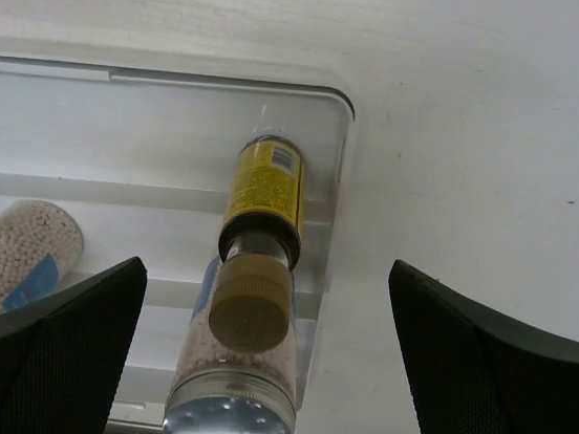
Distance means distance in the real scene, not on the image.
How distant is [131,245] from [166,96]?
0.12 m

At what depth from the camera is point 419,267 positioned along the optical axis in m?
0.31

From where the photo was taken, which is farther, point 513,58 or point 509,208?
point 509,208

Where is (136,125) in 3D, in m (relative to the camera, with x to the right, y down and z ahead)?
(-0.098, -0.059, 0.261)

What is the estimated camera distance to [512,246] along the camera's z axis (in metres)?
0.30

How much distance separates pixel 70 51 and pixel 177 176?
0.321ft

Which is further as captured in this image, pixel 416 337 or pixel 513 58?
pixel 513 58

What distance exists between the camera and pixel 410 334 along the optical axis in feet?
0.41

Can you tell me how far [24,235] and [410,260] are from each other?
0.868 feet

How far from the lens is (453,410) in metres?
0.09

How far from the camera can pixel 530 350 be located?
0.228ft

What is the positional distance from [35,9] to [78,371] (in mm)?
231

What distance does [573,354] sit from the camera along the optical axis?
6.7 cm

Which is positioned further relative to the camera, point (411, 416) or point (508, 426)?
point (411, 416)

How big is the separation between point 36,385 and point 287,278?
0.286 feet

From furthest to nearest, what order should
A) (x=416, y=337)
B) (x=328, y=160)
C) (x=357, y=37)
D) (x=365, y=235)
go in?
(x=365, y=235) > (x=328, y=160) > (x=357, y=37) > (x=416, y=337)

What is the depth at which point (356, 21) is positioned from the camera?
0.24 m

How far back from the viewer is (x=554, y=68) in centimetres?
24.6

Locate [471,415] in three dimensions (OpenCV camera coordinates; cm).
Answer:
(3.8, 4.1, 8.5)

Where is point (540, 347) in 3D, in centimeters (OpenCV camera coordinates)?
(4.5, 2.3, 7.3)

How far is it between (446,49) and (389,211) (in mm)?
108

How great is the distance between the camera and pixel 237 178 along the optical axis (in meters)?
0.22

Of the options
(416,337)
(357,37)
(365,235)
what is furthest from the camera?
(365,235)
